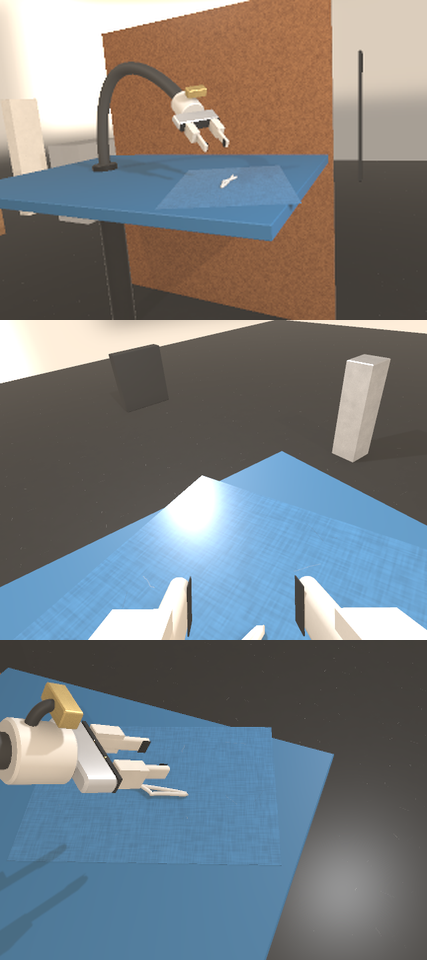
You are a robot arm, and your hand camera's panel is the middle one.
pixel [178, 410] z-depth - 8.2 feet
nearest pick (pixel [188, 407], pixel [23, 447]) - pixel [23, 447]
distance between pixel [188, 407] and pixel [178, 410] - 0.3 feet
